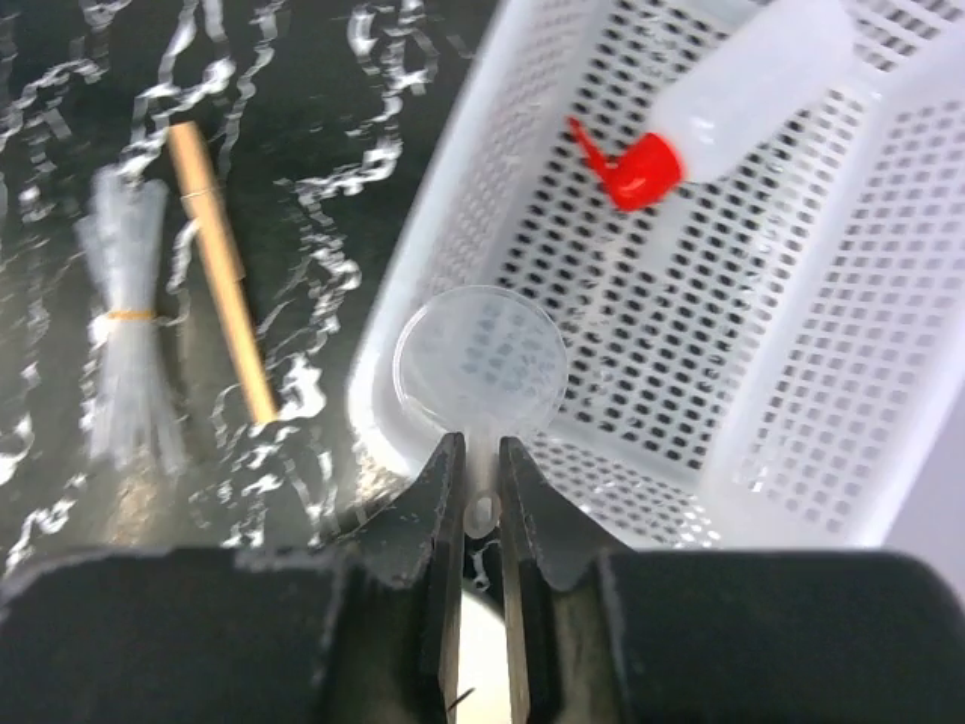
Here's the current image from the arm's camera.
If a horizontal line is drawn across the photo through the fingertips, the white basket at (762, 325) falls above it.
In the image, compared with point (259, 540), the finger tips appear higher.
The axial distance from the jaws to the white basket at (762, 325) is 7.1 in.
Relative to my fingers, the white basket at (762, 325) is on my right.
